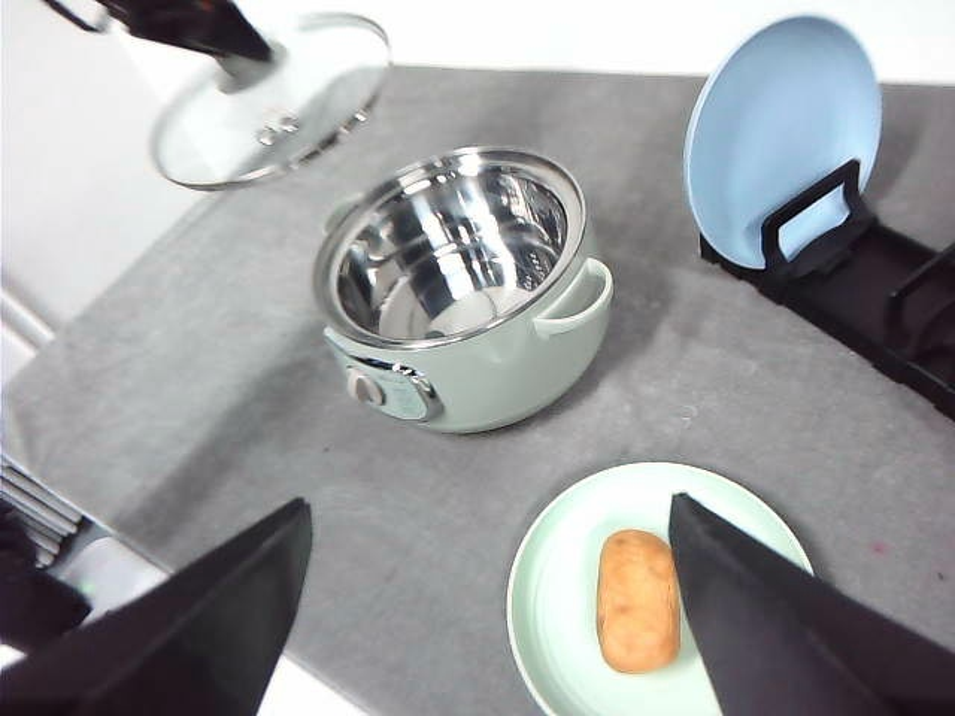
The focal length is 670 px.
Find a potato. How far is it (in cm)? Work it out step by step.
Position in the image: (637, 601)
Edge pixels: (638, 530), (638, 673)
Span in pixels = 673 - 530 = 143 px
Actual span: about 8.7 cm
Distance = focal length * actual span / span in pixels = 670 * 8.7 / 143 = 40.8 cm
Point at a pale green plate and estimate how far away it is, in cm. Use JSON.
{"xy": [560, 573], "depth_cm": 48.8}
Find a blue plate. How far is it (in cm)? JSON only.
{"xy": [776, 121], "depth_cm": 57.4}
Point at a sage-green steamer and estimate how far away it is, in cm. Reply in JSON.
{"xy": [493, 360], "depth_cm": 50.3}
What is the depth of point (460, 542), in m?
0.54
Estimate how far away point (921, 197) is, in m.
0.62
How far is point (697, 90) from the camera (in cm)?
82.7
